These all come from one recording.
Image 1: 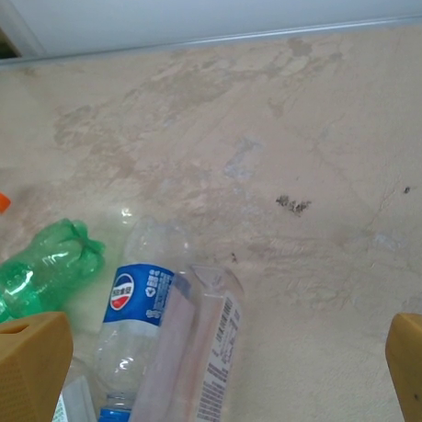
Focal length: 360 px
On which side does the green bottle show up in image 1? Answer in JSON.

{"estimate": "left"}

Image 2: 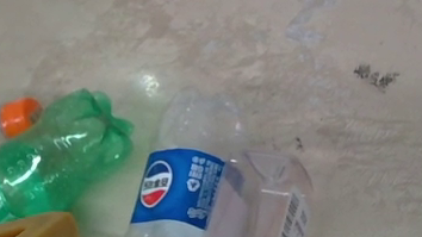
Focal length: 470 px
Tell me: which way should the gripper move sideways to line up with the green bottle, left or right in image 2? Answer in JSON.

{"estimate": "left"}

